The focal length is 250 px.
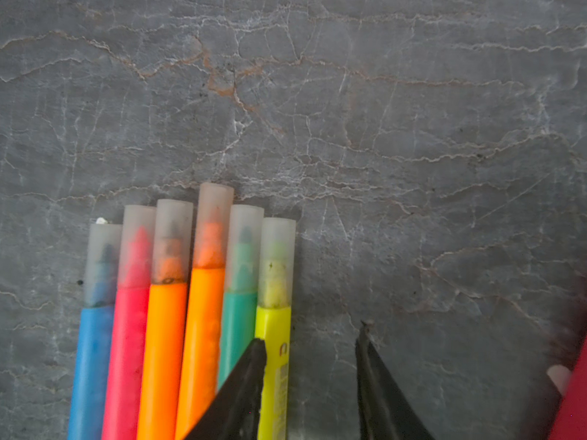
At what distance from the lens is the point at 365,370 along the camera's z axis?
77mm

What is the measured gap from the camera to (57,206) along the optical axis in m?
0.14

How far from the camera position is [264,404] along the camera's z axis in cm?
10.1

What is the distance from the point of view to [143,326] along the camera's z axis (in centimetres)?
11.5

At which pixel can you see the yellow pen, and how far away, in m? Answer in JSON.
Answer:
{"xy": [275, 323], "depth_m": 0.104}

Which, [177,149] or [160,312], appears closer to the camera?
[160,312]

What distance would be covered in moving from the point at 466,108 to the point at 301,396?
0.14 m

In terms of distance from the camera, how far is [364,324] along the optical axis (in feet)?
0.36

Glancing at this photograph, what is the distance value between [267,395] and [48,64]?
206 mm

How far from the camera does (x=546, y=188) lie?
102mm

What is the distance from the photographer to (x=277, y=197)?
4.80 inches

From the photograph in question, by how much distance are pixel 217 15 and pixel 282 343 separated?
0.16m

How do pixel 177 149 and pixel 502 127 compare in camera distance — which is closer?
pixel 502 127

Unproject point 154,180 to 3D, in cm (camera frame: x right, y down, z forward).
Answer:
(-7.2, -2.0, 13.3)

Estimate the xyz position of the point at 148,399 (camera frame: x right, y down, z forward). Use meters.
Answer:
(-0.059, 0.069, 0.108)

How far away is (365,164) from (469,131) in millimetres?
49

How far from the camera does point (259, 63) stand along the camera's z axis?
12.9 cm

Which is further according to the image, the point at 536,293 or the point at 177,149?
the point at 177,149
